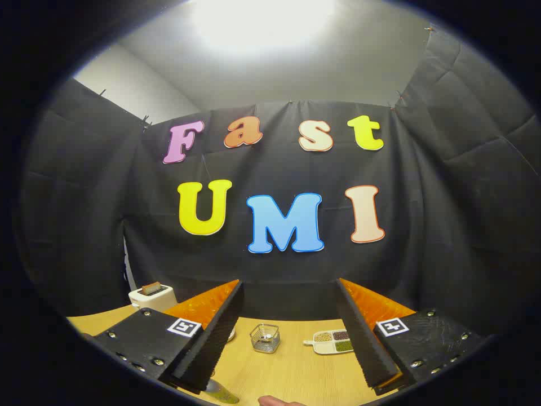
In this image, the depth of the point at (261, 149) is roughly 35.2 in.
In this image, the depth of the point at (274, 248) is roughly 30.0 in.
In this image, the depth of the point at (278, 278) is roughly 28.5 in.
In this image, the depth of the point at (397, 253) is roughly 25.4 in.
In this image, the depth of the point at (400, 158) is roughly 28.1 in.
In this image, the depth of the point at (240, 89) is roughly 80.6 in.
